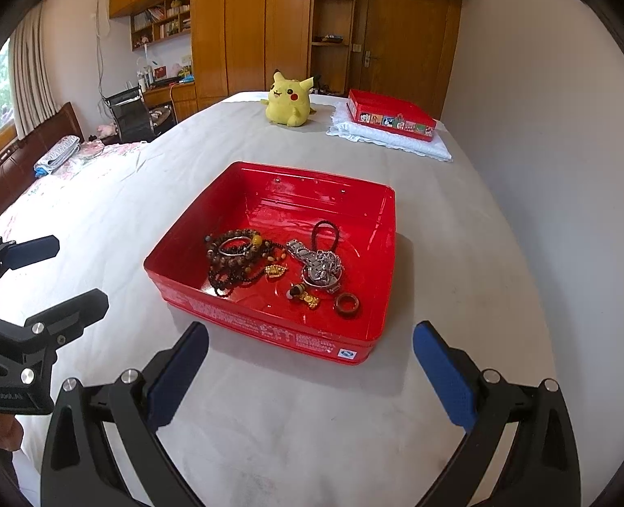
Q: Could you estimate how far pixel [445, 244] is from the camera, in centimetres? A rough figure will do. Leave out the unit.
A: 36
Q: What's the camera depth reading for pixel [348, 119], in centimetres? A rough figure will do. Leave out the unit.
A: 65
Q: By what amount is pixel [264, 137] deeper than pixel [261, 452], in centimetres? A rough figure will do. Leave out the unit.
A: 42
Q: How far is pixel [413, 126] from where the picture was taken, in centimetres? A rough figure will do. Leave out the unit.
A: 61
Q: How far does pixel [147, 239] lie from the point of view of this shot, in centimetres? A rough figure will do. Leave out the unit.
A: 33
Q: Need depth of pixel [470, 291] from the camera. (in centimetres) A rough figure will do. Leave out the unit.
A: 30
Q: what's the real distance pixel [445, 244] to pixel [413, 126]
(in centimetres) A rough figure will do. Leave out the unit.
A: 44
